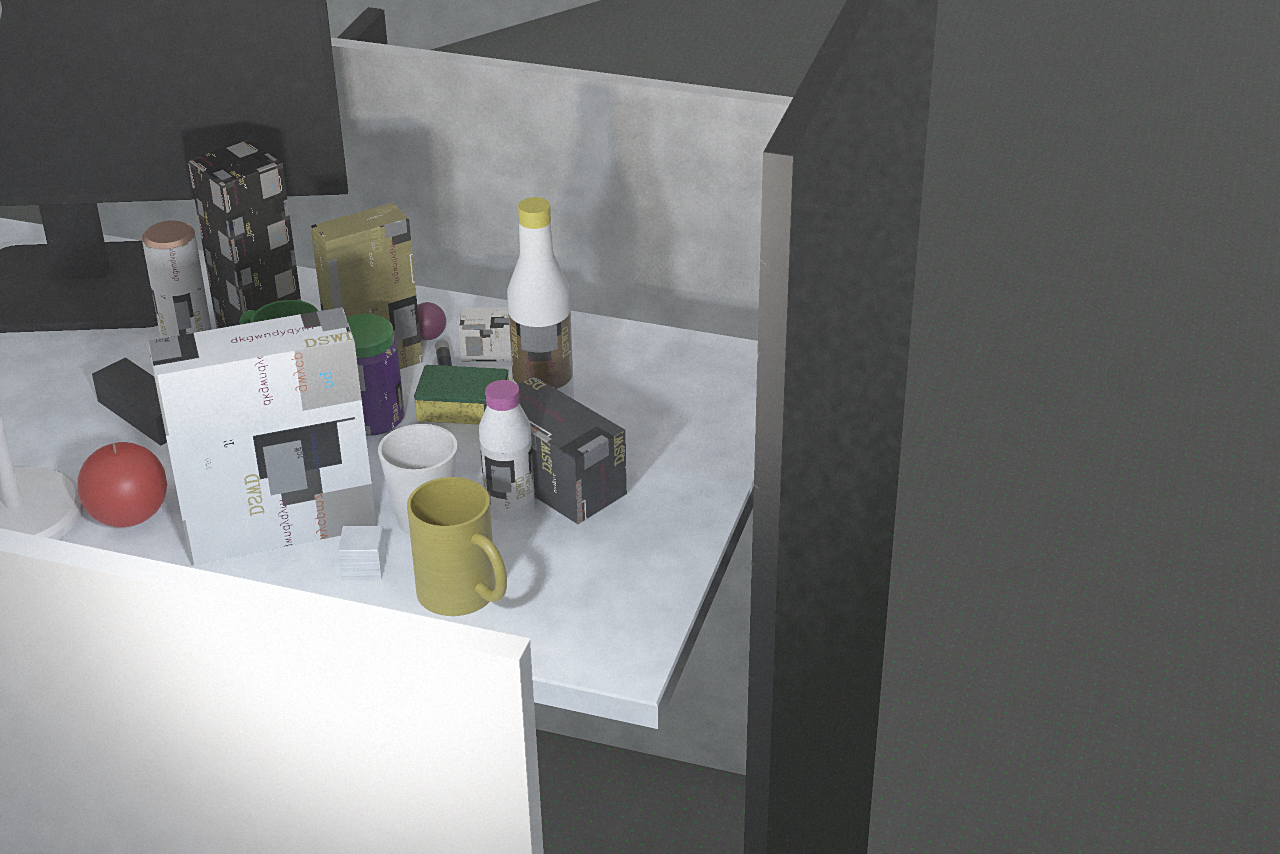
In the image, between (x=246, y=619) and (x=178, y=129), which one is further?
(x=178, y=129)

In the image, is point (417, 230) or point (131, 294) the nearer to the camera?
point (131, 294)

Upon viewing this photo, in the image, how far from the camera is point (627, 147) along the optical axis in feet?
7.120

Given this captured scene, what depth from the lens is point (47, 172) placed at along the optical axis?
2046 mm

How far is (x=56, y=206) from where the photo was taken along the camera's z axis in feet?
6.831

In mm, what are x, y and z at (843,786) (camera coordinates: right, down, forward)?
(219, 388, 2097)

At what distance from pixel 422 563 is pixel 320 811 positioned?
385mm

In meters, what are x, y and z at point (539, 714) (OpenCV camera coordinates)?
(-0.142, 0.407, 2.753)

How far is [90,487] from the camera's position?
1759mm

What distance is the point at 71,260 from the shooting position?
2.122 m

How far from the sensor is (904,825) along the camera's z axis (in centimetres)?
261.8

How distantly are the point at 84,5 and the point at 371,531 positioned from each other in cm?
63.5

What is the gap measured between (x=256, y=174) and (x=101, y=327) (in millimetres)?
287

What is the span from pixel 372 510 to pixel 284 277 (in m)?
0.336

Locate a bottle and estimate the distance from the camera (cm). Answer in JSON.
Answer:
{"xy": [506, 453], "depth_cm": 175.5}

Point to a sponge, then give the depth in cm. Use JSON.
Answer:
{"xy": [454, 393], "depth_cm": 191.2}

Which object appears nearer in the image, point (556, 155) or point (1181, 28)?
point (556, 155)

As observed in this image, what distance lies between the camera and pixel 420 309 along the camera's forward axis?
6.642ft

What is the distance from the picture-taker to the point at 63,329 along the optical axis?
2.067 m
